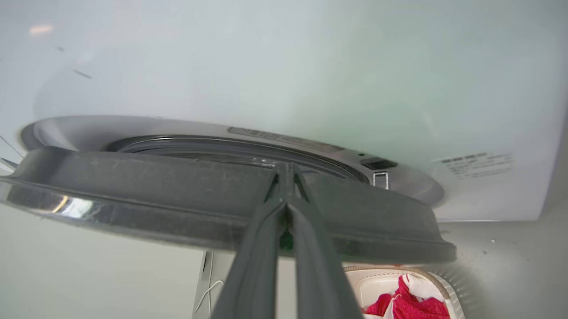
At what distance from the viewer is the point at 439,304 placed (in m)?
0.459

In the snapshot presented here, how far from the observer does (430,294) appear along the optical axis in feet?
1.571

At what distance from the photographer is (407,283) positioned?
0.519 metres

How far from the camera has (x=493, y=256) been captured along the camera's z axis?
444mm

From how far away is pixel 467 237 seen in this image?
1.591 feet

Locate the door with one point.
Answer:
[155, 199]

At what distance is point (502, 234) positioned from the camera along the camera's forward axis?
44.3 cm

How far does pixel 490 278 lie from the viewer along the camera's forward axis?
0.437 m

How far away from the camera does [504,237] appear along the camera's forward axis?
439 millimetres

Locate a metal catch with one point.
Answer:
(381, 179)

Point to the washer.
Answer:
[311, 66]
